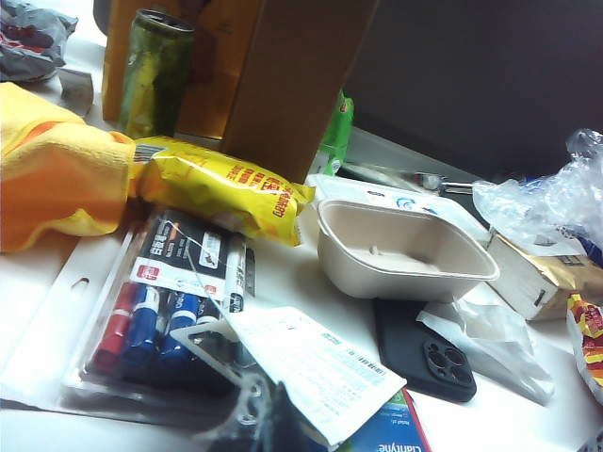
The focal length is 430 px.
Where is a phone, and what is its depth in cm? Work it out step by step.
Location: (434, 367)
Endpoints: (378, 299), (455, 400)
Size in pixels = sqrt((455 - 378)^2 + (400 - 299)^2) = 127 px
Real size ≈ 10.2 cm
Depth = focal length * real size / size in pixels = 430 * 10.2 / 127 = 34.5 cm
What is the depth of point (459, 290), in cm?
40.5
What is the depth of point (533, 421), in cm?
34.6
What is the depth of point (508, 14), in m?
0.601
